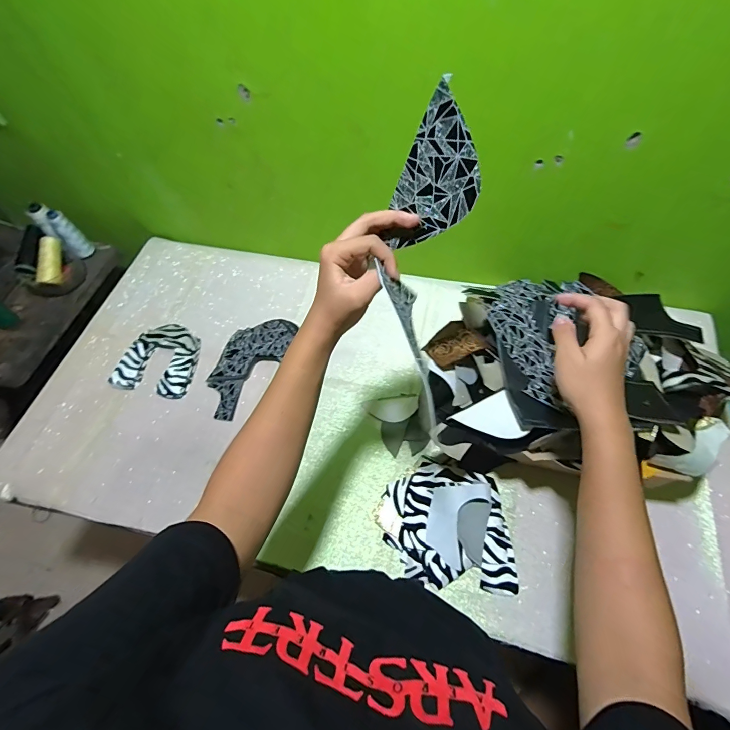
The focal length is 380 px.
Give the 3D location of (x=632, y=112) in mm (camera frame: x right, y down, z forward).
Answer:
(335, -316, 480)

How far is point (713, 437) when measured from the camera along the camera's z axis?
49.0 cm

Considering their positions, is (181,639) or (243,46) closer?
(181,639)

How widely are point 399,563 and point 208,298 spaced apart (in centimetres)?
64.9

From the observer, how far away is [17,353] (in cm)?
79.6

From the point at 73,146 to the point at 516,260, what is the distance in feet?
3.10

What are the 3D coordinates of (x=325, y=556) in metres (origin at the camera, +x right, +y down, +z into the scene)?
(-0.058, 0.281, 0.564)

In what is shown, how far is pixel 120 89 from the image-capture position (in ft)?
2.18

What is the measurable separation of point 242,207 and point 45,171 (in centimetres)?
50.2

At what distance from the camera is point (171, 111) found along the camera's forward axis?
67.7cm

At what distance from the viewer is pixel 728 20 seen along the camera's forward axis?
0.39 metres

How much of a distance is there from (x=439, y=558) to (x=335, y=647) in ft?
1.19

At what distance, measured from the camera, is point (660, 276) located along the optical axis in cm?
68.3

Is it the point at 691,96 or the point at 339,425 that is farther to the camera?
the point at 339,425

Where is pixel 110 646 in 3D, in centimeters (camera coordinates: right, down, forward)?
(-13.0, 14.3, 19.6)

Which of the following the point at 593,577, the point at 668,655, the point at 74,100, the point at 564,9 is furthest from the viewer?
the point at 74,100

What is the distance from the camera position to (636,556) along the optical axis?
1.010ft

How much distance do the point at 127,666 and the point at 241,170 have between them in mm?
777

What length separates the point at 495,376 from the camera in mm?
526

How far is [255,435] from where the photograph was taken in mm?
360

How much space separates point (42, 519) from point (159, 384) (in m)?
1.05

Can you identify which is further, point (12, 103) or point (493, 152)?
point (12, 103)

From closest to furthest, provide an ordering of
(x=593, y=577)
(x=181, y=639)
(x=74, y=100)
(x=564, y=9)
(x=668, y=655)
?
(x=181, y=639) < (x=668, y=655) < (x=593, y=577) < (x=564, y=9) < (x=74, y=100)
